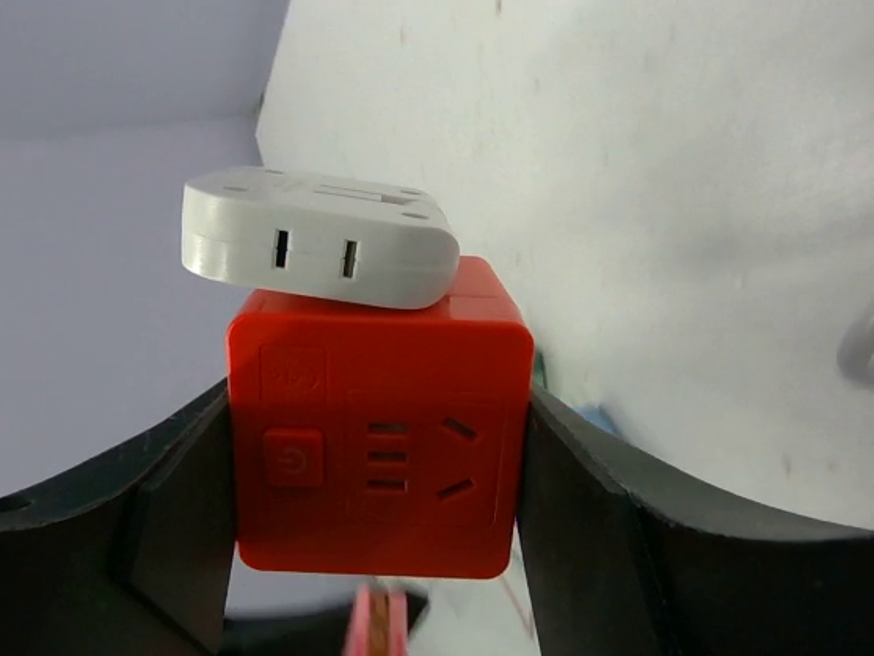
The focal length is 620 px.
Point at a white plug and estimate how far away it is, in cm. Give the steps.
Location: (320, 237)
Endpoints: (183, 216), (459, 256)
Apparent size = sqrt((459 - 183)^2 + (256 - 216)^2) = 279 px
Physical size: about 5.2 cm
Depth = focal length * physical size / apparent size = 620 * 5.2 / 279 = 11.6 cm
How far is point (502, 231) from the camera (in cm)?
33.6
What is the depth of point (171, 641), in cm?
9.2
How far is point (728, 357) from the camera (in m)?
0.22
